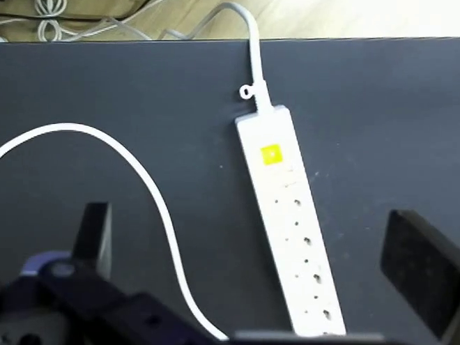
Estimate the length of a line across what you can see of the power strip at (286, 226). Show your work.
Actual size ≈ 5.2 cm
Edge pixels: (266, 232), (317, 218)
Size in the image = √((317 - 266)² + (232 - 218)²) = 53 px
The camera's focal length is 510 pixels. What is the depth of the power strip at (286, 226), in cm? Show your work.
Distance = focal length × actual size / size in the image = 510 × 5.2 / 53 = 50.0 cm
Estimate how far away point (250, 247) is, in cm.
55.5
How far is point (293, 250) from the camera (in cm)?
52.1
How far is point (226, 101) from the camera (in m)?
0.52
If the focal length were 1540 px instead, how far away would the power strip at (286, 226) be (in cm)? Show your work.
Distance = focal length × actual size / size in the image = 1540 × 5.2 / 53 = 151.1 cm
